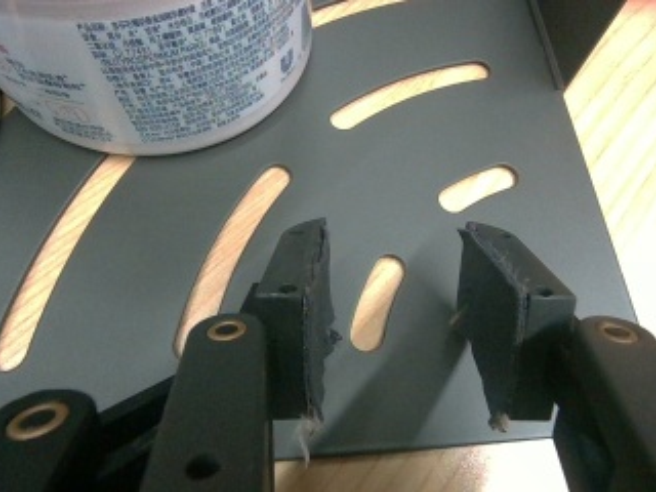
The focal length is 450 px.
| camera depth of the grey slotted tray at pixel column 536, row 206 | 12.2 cm |
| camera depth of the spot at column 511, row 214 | 12.1 cm |
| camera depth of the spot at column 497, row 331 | 7.5 cm |
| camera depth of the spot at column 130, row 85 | 9.9 cm |
